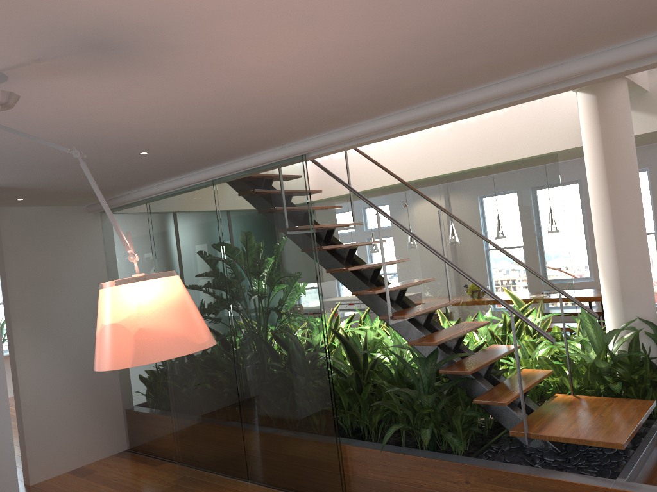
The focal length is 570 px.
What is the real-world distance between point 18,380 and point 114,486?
1217 mm

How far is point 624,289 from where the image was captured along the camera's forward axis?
388 cm

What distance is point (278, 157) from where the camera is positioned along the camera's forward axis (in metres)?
3.68

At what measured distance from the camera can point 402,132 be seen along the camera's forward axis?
3283 millimetres

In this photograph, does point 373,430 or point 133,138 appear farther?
point 373,430

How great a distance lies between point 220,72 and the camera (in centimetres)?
211

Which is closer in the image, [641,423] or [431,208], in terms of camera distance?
[641,423]

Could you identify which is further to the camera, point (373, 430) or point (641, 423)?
point (373, 430)

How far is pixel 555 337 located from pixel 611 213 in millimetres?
1067

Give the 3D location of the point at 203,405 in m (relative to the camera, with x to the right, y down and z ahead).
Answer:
(-1.00, 1.27, 4.54)

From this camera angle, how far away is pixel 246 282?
4.10 meters

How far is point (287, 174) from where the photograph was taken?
12.4ft

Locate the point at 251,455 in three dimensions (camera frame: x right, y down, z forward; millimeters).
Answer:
(-571, 1552, 4202)

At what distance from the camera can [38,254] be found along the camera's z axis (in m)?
4.98

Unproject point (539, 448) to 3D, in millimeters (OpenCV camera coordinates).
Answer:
(1224, 1176, 3305)

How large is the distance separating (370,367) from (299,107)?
2162 mm

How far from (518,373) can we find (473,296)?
262cm

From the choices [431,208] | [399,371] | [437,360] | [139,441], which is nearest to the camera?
[437,360]

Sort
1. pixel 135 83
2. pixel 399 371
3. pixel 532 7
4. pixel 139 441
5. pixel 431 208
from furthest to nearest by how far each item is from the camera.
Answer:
pixel 431 208, pixel 139 441, pixel 399 371, pixel 135 83, pixel 532 7

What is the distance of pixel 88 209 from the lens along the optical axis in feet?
17.4

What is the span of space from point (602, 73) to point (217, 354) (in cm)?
320

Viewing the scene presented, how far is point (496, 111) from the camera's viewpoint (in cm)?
522

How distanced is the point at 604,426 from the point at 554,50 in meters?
1.99
